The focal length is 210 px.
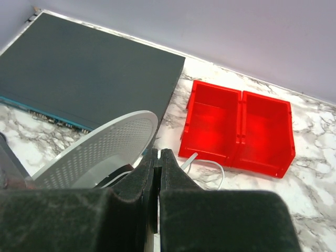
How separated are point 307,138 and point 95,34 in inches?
25.64

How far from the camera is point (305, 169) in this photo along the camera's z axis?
0.51 meters

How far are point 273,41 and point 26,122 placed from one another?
0.64m

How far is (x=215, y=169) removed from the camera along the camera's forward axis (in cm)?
48.7

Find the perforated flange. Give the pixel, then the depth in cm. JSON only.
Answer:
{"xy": [99, 147], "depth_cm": 17.7}

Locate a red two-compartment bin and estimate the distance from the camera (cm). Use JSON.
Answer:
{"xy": [239, 126], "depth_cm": 45.4}

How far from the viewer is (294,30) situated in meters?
0.48

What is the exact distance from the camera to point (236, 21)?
1.657 feet

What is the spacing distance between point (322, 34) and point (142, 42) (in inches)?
18.71

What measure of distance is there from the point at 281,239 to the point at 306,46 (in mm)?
609

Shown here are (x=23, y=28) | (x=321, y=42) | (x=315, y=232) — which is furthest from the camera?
(x=23, y=28)

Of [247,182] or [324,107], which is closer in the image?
[247,182]

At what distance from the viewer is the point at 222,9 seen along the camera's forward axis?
0.49 m

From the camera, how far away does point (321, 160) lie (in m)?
0.52

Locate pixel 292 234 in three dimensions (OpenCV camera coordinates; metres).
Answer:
(0.018, 0.016, 0.030)

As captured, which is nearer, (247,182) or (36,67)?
(247,182)

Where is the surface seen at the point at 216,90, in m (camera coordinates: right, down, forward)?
(0.113, -0.090, 0.498)

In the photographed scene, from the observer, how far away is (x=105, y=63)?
1.760ft

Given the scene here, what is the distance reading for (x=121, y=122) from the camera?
18.1cm
